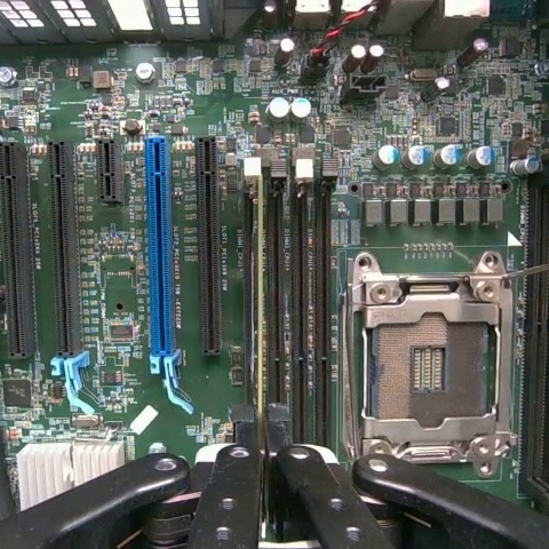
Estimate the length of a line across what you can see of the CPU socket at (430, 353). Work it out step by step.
Real size ≈ 8.4 cm
Edge pixels: (429, 275), (432, 462)
Size in the image = sqrt((432 - 429)^2 + (462 - 275)^2) = 187 px
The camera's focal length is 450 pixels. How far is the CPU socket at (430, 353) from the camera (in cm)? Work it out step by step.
Depth = focal length * real size / size in the image = 450 * 8.4 / 187 = 20.2 cm
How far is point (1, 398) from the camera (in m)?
0.200
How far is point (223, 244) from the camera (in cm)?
19.6
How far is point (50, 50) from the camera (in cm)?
19.0
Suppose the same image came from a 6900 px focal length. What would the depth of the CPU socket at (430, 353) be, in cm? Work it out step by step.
Depth = focal length * real size / size in the image = 6900 * 8.4 / 187 = 309.9 cm
